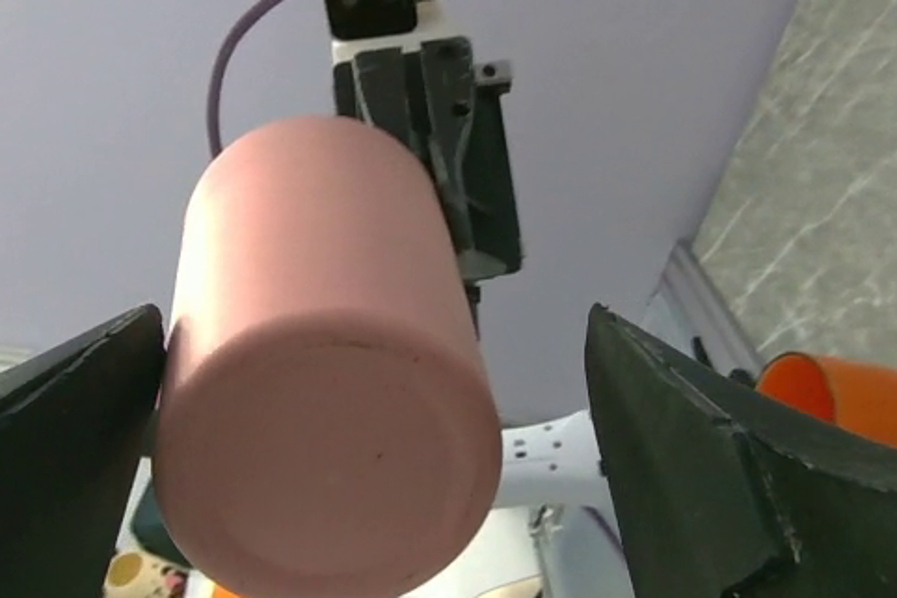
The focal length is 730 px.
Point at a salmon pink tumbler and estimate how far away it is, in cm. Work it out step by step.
Position in the image: (328, 462)
Edges: (168, 365), (482, 365)
Span in pixels = 482 - 168 = 314 px
Physical span ≈ 5.3 cm
Distance = focal length · physical span / span in pixels = 730 · 5.3 / 314 = 12.3 cm
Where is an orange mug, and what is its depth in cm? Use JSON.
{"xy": [894, 407], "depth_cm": 42.9}
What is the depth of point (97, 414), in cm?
11.4
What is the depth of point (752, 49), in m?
0.702
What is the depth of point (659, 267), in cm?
82.8
